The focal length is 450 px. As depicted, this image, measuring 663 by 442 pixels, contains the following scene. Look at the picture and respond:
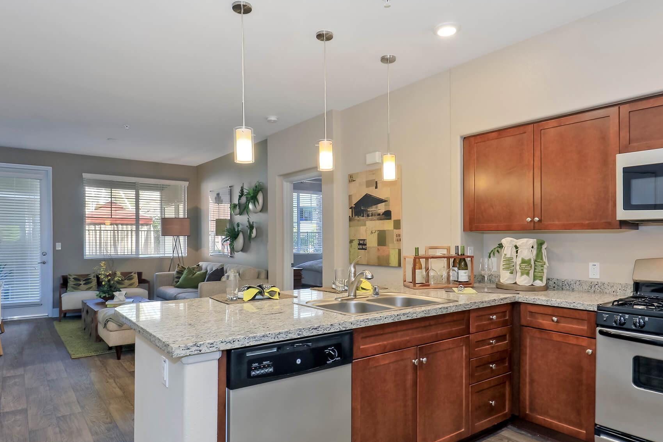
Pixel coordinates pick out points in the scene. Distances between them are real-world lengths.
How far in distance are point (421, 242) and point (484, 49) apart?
1610 millimetres

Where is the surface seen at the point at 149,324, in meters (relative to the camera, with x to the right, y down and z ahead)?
(-0.80, 0.46, 1.97)

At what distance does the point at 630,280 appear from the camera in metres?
2.88

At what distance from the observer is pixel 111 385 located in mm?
3776

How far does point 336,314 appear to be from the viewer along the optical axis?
2.24 metres

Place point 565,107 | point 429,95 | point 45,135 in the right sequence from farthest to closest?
1. point 45,135
2. point 429,95
3. point 565,107

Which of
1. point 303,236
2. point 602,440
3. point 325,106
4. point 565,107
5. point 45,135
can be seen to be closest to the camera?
point 602,440

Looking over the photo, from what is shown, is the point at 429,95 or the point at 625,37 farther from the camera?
the point at 429,95

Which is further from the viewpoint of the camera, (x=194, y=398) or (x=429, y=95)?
(x=429, y=95)

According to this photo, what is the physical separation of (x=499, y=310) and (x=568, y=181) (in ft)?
3.19

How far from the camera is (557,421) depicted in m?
2.76

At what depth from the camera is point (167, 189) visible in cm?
834

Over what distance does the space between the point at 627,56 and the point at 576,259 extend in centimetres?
133

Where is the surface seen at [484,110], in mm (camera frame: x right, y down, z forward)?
(1177, -849, 3503)

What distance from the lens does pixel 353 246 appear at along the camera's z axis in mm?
4705

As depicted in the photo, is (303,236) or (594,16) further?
(303,236)

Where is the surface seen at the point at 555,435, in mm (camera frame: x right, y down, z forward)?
(1405, 1354, 2809)

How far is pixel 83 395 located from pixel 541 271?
3.67 m

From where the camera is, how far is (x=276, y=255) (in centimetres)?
588

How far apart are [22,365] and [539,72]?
5.29 metres

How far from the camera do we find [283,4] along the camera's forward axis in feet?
9.00

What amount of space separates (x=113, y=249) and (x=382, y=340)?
22.5 feet

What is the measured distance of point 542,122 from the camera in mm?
3184
